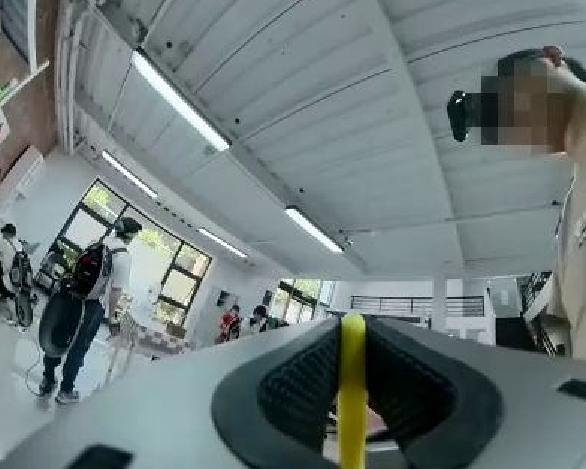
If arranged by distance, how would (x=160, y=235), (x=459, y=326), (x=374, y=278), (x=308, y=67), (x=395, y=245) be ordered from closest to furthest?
1. (x=308, y=67)
2. (x=395, y=245)
3. (x=374, y=278)
4. (x=160, y=235)
5. (x=459, y=326)

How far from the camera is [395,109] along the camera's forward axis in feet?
5.055

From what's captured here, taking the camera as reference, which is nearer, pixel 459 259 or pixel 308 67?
pixel 308 67

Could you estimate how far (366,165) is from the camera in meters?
2.170

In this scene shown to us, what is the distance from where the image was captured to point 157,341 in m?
2.214

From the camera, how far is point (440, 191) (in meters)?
1.845

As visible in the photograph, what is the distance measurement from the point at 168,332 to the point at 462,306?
895.5cm

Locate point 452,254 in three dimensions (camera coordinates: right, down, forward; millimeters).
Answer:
(2530, 389, 3054)

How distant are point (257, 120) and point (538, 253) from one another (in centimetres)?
447.3

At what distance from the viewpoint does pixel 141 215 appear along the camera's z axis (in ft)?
17.031

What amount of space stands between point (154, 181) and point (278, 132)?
9.121ft

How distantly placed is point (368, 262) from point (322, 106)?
316.9 centimetres

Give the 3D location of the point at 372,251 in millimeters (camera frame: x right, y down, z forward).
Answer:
(1364, 318, 3731)

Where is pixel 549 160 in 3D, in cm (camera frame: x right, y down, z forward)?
(235.0, -65.2, 117.1)

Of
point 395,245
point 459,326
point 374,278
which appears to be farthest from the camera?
point 459,326

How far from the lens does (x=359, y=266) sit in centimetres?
423.4

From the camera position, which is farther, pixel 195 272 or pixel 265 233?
pixel 195 272

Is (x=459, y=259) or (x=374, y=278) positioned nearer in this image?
(x=459, y=259)

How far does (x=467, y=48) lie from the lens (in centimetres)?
89.6

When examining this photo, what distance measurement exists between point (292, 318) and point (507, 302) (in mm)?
7631

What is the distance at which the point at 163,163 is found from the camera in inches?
136.87

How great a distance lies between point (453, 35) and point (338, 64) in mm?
865

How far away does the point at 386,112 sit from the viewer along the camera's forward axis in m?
1.598
